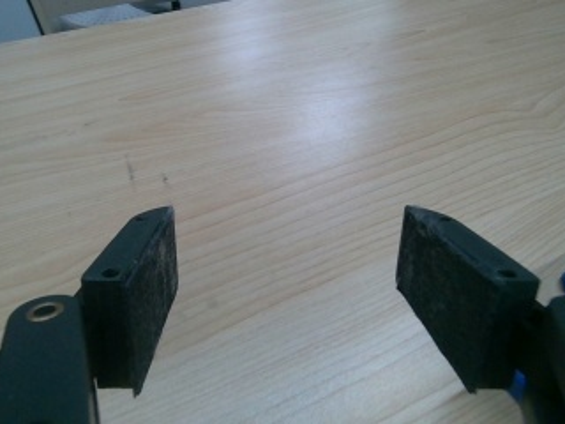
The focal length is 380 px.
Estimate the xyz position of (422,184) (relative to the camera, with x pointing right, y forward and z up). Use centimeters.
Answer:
(9.0, 25.8, 1.8)

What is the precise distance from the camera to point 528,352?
6.9 cm

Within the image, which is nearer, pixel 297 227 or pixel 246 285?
pixel 246 285

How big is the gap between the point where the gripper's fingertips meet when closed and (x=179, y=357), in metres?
0.094

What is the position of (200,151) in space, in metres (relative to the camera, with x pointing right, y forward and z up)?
(-0.060, 0.275, 0.044)

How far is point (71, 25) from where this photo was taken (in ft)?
4.485

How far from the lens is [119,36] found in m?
0.409

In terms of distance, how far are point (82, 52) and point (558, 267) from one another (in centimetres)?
44.0

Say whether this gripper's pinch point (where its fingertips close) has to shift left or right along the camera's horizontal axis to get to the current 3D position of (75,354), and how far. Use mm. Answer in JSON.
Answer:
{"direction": "left", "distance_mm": 30}

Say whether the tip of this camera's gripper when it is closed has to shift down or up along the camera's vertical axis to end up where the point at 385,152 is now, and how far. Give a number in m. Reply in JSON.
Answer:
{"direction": "up", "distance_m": 0.050}

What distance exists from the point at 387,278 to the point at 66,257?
0.177 metres

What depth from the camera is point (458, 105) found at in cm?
32.6

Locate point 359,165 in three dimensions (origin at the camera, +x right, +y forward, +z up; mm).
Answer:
(52, 270, 32)

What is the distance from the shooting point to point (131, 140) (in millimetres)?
281

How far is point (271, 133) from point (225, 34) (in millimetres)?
190

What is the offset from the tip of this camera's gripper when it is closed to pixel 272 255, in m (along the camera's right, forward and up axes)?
(-0.005, 0.100, -0.016)

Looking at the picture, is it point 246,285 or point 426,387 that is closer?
point 426,387

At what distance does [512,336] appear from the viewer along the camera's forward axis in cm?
7.2

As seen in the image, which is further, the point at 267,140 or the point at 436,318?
the point at 267,140

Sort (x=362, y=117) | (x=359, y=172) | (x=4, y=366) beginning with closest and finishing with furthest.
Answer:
(x=4, y=366) → (x=359, y=172) → (x=362, y=117)

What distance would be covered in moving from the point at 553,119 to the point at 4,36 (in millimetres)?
1354

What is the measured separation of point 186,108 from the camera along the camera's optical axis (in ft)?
1.028

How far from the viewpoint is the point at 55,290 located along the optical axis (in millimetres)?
191

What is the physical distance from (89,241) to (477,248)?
20.3 cm

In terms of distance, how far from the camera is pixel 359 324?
188 mm

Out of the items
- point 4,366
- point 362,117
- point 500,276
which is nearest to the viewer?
point 4,366

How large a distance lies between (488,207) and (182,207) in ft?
0.617
